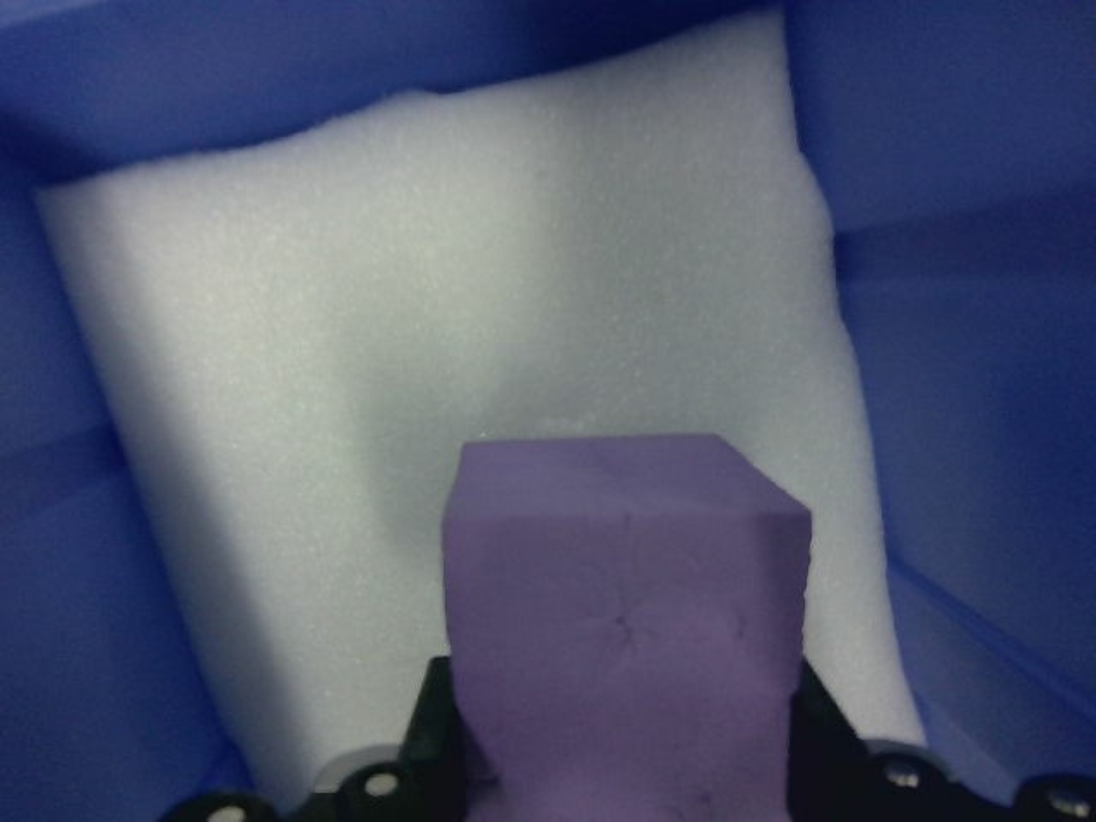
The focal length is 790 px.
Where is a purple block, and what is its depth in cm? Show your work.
Location: (625, 617)
Opposite edges: (447, 628), (802, 628)
Apparent size = 802 - 447 = 355 px
Real size ≈ 5.7 cm
Depth = focal length * real size / apparent size = 790 * 5.7 / 355 = 12.7 cm
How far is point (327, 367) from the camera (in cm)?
20.0
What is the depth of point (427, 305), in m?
0.20
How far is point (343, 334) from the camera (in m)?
0.20
